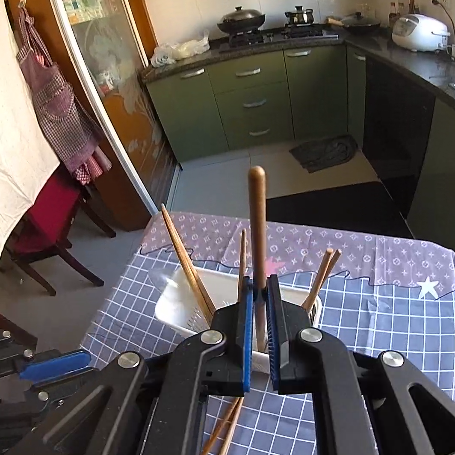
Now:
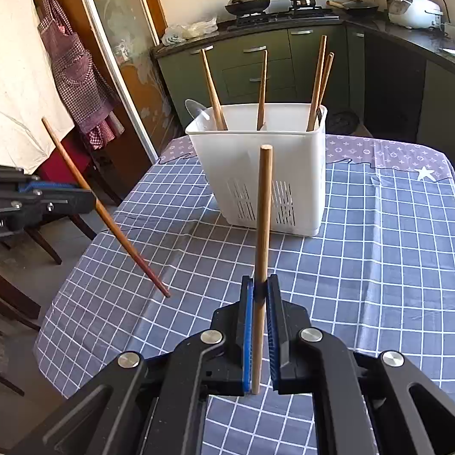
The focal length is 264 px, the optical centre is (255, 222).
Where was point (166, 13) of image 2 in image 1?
[156, 31]
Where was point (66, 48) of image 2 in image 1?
[46, 81]
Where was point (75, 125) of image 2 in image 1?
[60, 162]
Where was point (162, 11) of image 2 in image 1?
[151, 28]
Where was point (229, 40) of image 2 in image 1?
[221, 63]
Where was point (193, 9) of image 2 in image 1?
[184, 27]
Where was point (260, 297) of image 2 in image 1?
on the gripper
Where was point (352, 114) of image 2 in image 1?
[351, 139]
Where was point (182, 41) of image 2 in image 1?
[172, 62]
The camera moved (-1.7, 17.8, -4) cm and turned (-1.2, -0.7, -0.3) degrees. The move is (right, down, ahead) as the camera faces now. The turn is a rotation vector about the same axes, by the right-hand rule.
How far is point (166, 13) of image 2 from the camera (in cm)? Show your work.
Same point in image 1: (156, 31)
Lens distortion: too large to triangulate
Depth ~ 154.6 cm
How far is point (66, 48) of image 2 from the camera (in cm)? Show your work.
Same point in image 1: (46, 81)
Lens distortion: too large to triangulate
Depth ~ 78.4 cm
